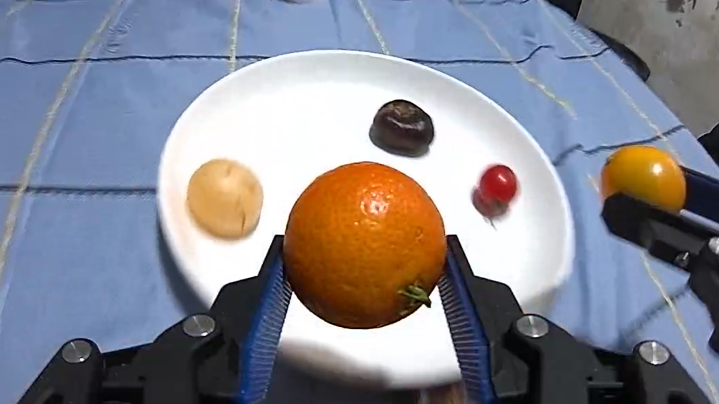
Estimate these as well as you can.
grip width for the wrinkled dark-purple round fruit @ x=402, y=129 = 45 mm
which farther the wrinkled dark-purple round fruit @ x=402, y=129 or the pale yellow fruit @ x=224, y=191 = The wrinkled dark-purple round fruit
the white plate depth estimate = 307 mm
